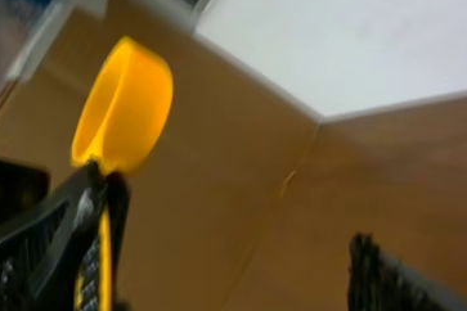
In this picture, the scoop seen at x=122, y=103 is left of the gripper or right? Left
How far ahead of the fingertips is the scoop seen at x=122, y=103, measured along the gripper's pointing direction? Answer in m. About 0.09 metres
